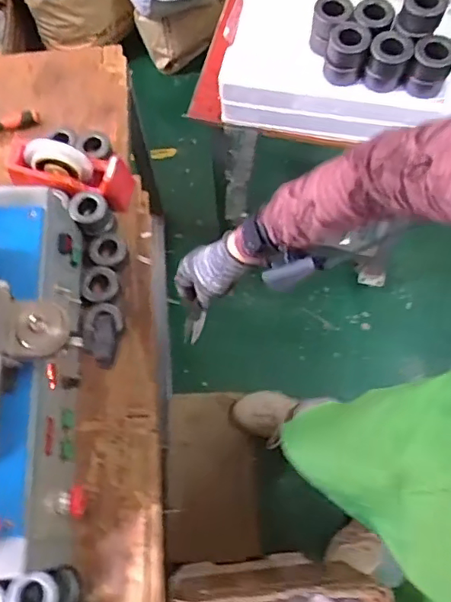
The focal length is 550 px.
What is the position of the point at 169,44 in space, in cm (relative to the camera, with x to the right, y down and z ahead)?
(-17.7, -81.5, 168.4)

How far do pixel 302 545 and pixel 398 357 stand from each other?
1.794ft

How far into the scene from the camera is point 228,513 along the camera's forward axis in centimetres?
134.3

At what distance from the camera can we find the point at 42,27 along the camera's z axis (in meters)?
1.705

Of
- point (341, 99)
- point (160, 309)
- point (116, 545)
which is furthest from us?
point (160, 309)

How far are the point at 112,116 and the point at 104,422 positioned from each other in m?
0.581

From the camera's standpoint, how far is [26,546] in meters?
0.617

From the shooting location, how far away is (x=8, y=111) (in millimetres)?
1007

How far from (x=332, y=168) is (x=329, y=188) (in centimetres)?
2.0

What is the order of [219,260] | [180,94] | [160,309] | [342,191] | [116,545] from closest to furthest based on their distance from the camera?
[342,191] → [219,260] → [116,545] → [160,309] → [180,94]

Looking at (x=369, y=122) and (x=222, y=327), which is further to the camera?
(x=222, y=327)

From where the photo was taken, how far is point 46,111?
1.030 m

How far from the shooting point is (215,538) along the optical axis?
51.77 inches

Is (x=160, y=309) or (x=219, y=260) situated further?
(x=160, y=309)

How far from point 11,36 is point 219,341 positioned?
1180 millimetres

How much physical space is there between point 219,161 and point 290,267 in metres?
0.581

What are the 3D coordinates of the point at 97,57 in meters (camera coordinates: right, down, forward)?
(-0.257, -0.490, 1.063)

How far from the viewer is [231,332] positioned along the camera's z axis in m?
1.502

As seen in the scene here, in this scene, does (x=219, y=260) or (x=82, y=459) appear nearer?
(x=219, y=260)

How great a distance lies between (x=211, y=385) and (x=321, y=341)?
0.327 metres

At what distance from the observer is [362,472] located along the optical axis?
0.707 meters

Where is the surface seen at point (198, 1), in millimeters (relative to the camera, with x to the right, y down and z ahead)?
(-83, -929, 1638)

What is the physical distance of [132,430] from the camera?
2.709 feet
